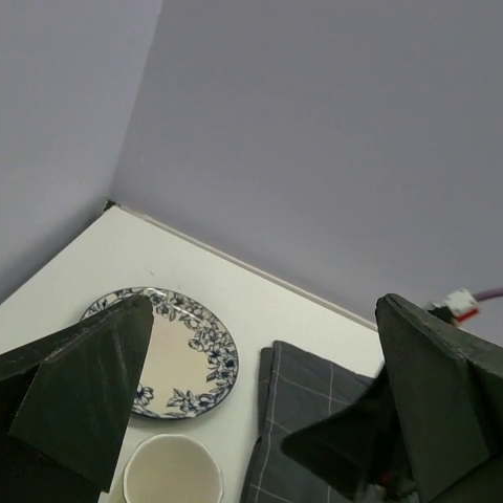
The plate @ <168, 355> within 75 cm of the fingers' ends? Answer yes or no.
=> yes
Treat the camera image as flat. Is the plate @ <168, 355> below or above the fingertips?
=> below
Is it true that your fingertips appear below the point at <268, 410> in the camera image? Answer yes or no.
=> no
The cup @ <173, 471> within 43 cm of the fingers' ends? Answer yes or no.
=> yes
